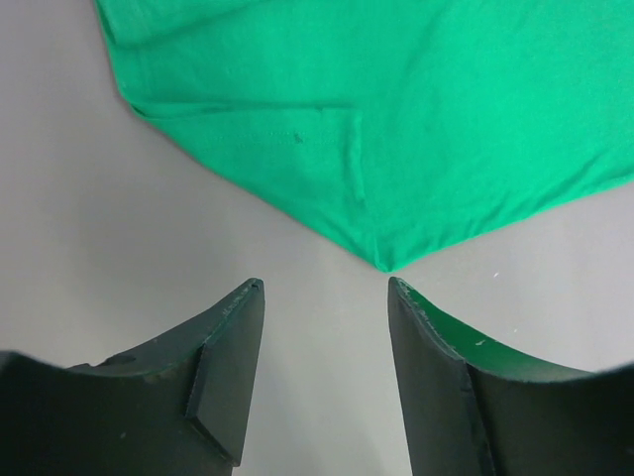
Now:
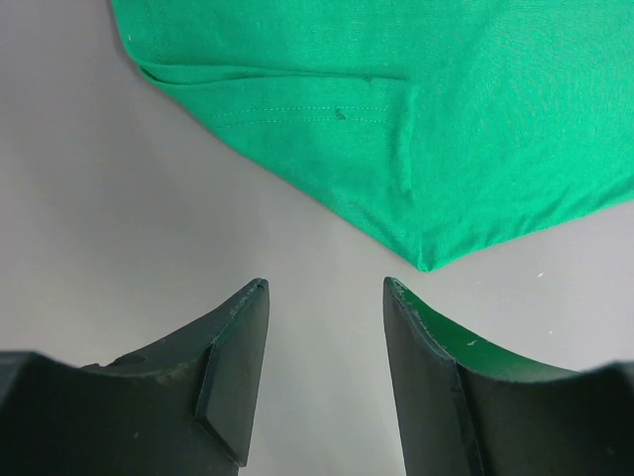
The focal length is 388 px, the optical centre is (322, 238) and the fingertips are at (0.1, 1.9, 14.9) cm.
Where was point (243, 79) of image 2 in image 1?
[215, 113]
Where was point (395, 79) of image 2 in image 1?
[341, 108]
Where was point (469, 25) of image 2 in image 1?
[401, 61]
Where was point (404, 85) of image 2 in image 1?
[349, 112]
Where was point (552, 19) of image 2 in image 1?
[470, 55]
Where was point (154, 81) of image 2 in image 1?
[143, 117]
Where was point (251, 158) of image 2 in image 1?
[224, 176]
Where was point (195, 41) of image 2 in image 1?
[176, 84]
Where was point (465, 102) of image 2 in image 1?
[405, 124]
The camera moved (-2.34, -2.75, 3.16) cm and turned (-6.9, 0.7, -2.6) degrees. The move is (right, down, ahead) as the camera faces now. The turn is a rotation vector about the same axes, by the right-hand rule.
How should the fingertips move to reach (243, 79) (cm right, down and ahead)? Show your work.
In image 1: (215, 113)
Lens distortion: small
Corrected for the turn = (215, 113) rotated by (6.9, -0.7, 2.6) degrees = (212, 53)
Parallax in x = 212 - 243 = -31 px
Pixels from centre = 212 - 322 = -110 px
Depth = (focal length * move right - pixels from centre * move ahead) / parallax = (388 * (-2.34) - (-110) * 3.16) / (-31) = (-907.92 - (-347.6)) / (-31) = -560.32 / (-31) = 18.1 cm
Right of the camera = (x - centre x) * depth / focal length = (243 - 322) * 18.1 / 388 = -3.7 cm
Down from the camera = (y - centre y) * depth / focal length = (79 - 238) * 18.1 / 388 = -7.4 cm
From the fingertips = (right, down, depth) - fingertips = (-3.7, -7.4, 18.1) - (0.1, 1.9, 14.9) = (-3.8, -9.3, 3.2) cm
Would closing now pinch that exact spot? no
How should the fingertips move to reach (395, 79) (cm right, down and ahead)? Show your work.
In image 1: (341, 108)
Lens distortion: small
Corrected for the turn = (341, 108) rotated by (6.9, -0.7, 2.6) degrees = (344, 55)
Parallax in x = 344 - 395 = -51 px
Pixels from centre = 344 - 322 = 22 px
Depth = (focal length * move right - pixels from centre * move ahead) / parallax = (388 * (-2.34) - 22 * 3.16) / (-51) = (-907.92 - 69.52) / (-51) = -977.44 / (-51) = 19.2 cm
Right of the camera = (x - centre x) * depth / focal length = (395 - 322) * 19.2 / 388 = 3.6 cm
Down from the camera = (y - centre y) * depth / focal length = (79 - 238) * 19.2 / 388 = -7.9 cm
From the fingertips = (right, down, depth) - fingertips = (3.6, -7.9, 19.2) - (0.1, 1.9, 14.9) = (3.5, -9.8, 4.3) cm
Would closing now pinch that exact spot? no
